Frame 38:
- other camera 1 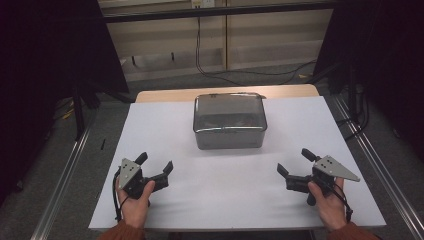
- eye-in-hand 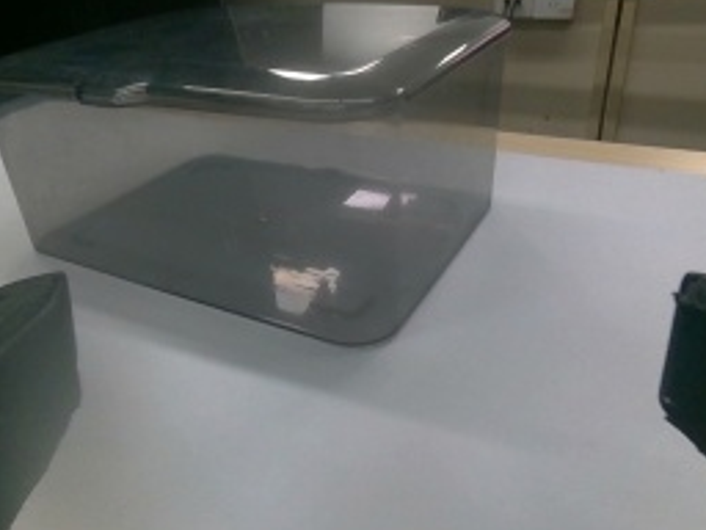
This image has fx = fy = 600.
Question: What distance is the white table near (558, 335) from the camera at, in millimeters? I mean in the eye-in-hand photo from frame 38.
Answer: 248

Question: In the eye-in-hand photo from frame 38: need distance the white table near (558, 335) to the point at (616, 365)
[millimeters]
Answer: 25

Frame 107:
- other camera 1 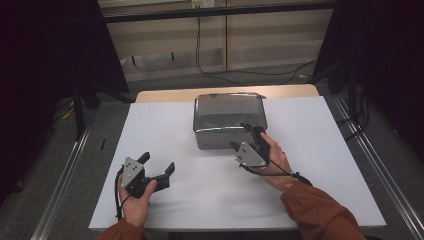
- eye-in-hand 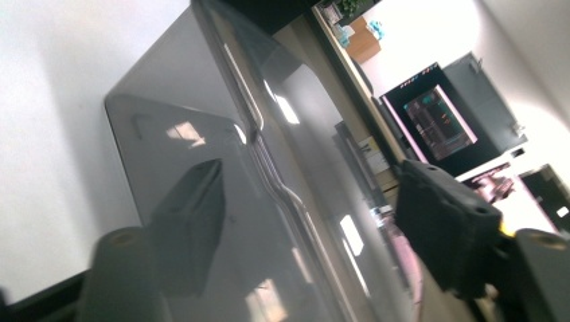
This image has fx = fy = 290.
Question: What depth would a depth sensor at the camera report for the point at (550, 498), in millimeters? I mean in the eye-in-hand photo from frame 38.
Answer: 182

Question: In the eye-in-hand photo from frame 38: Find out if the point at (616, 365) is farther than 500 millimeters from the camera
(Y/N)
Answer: N.

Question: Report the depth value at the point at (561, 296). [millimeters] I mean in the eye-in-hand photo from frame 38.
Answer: 270

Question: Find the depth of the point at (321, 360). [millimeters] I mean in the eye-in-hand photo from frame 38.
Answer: 240

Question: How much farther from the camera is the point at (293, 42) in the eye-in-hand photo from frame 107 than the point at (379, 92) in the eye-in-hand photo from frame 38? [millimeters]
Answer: 1373

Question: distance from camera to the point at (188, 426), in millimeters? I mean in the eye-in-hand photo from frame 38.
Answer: 212

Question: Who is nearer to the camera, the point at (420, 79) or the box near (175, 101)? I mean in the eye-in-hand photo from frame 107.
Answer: box near (175, 101)

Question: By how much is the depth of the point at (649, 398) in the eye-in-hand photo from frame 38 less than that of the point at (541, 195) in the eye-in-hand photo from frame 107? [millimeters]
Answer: 2879

